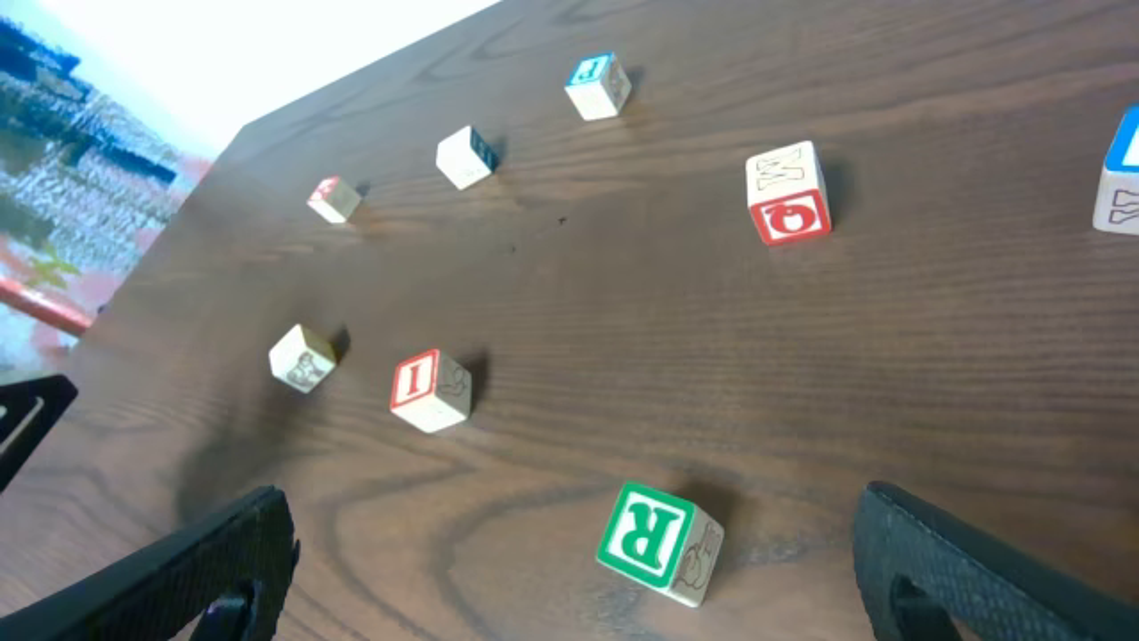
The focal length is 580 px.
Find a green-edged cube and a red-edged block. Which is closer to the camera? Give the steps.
Green-edged cube: pixel (662, 540), depth ≈ 19.2 cm
Red-edged block: pixel (785, 171), depth ≈ 25.1 cm
Compare the depths: 19.2 < 25.1
Closer: green-edged cube
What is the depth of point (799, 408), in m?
0.222
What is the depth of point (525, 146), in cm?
43.8
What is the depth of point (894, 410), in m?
0.204
